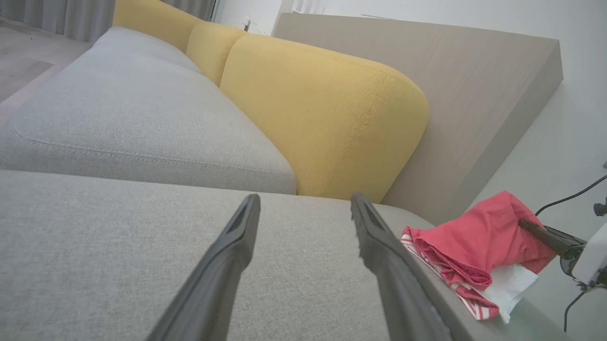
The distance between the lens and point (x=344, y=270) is 258 mm.
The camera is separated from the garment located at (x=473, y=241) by 341 mm.
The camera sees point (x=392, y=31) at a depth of 859 mm.
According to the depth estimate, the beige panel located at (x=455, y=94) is 674 mm from the camera.
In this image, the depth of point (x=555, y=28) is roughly 673 mm.
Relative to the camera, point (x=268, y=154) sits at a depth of 600 mm.
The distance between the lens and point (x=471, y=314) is 292 mm.
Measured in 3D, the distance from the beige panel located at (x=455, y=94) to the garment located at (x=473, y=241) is 519 mm.
